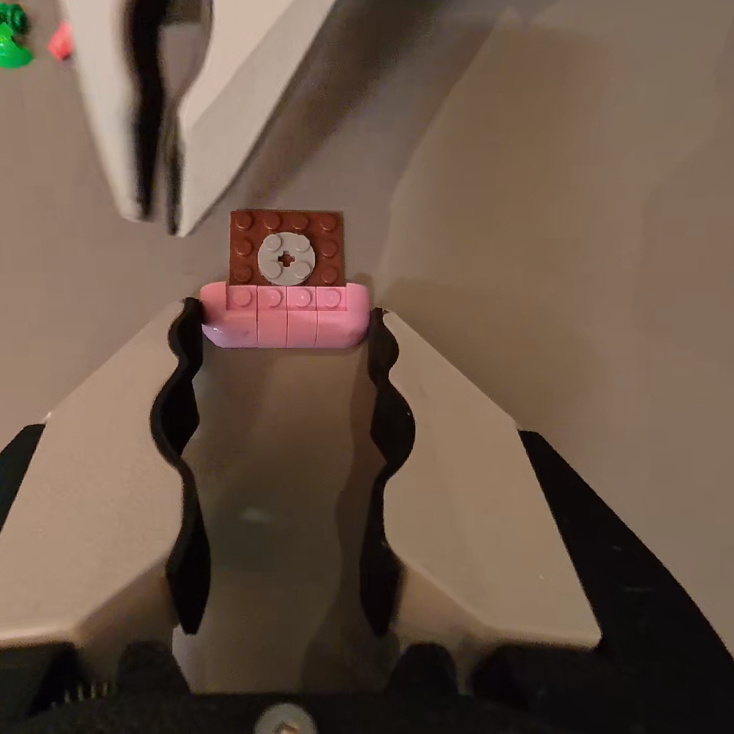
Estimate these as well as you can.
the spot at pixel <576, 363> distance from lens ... 16.6 cm
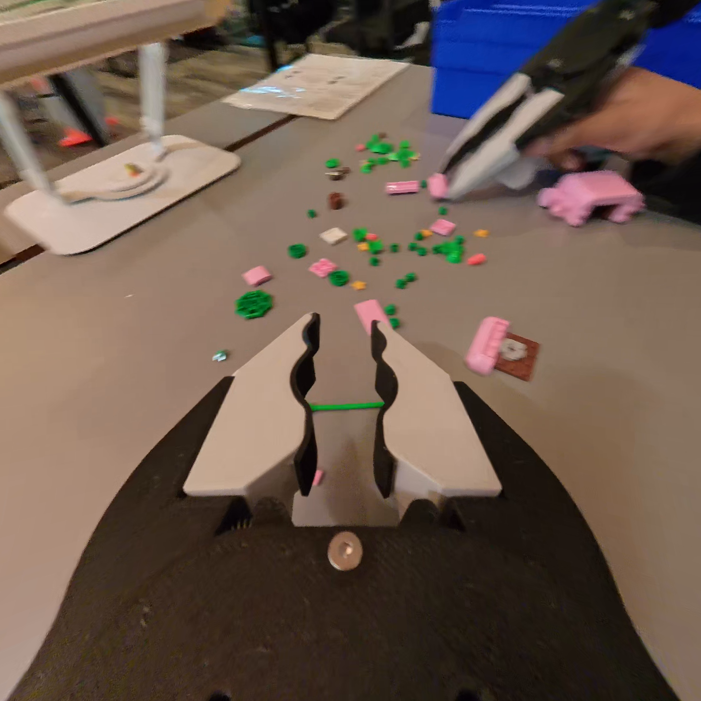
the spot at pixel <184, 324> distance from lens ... 23.1 cm
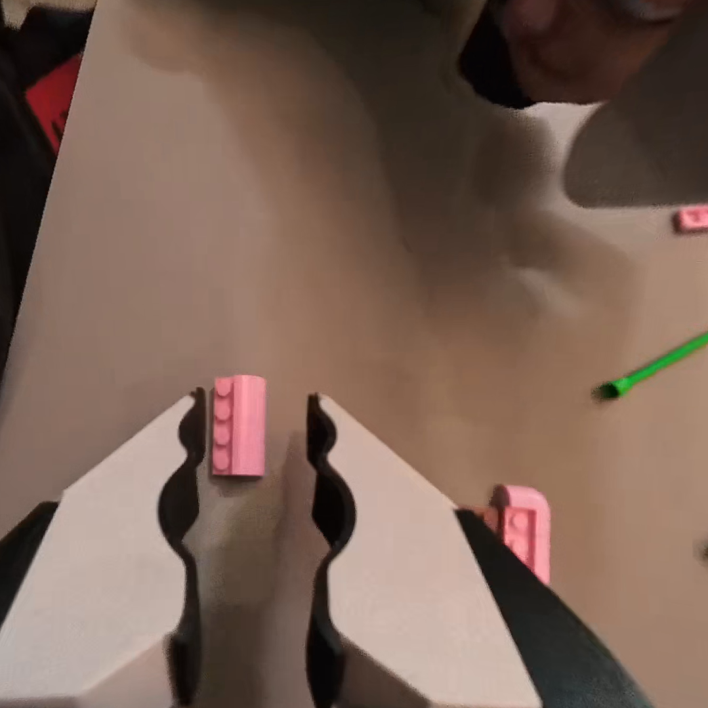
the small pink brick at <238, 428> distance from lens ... 16.4 cm
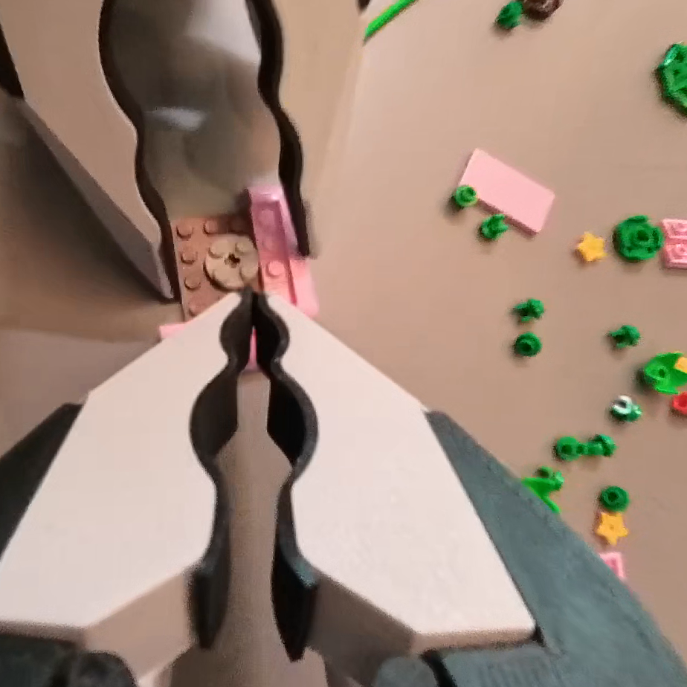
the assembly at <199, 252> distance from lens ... 17.4 cm
